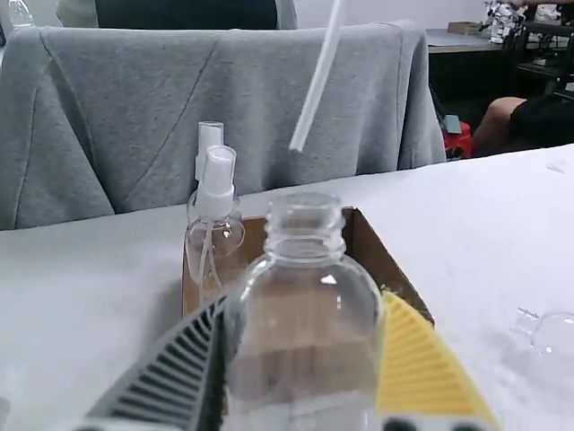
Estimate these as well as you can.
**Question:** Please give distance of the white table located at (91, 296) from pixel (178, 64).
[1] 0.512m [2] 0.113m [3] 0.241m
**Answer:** 3

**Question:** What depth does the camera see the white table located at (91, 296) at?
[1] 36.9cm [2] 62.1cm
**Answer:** 1

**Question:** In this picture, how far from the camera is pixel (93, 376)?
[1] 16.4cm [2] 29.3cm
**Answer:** 2

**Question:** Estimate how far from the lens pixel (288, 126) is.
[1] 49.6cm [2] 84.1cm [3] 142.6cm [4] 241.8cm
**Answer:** 1

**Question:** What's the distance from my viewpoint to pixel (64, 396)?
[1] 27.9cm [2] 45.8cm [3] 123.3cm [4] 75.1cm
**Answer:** 1

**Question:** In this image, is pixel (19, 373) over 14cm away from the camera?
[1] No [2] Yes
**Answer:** 2

